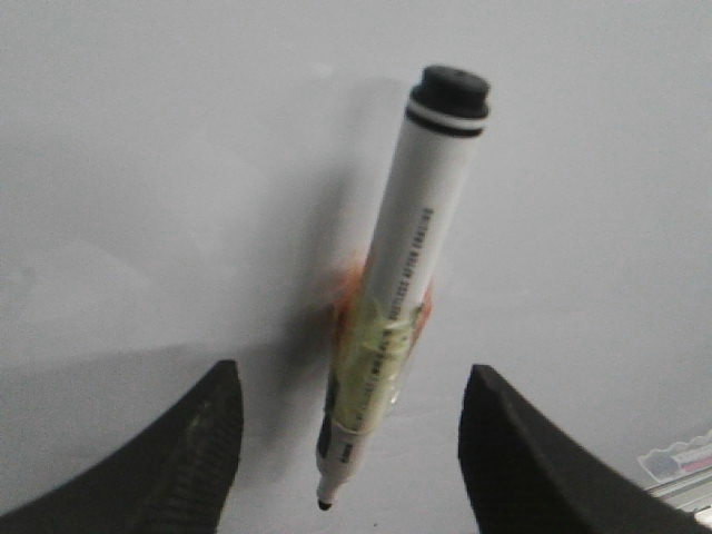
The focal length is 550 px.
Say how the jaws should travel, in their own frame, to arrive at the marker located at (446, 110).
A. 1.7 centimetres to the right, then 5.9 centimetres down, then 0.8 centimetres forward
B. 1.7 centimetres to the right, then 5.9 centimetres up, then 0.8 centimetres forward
B
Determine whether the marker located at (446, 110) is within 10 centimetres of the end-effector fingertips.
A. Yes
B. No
A
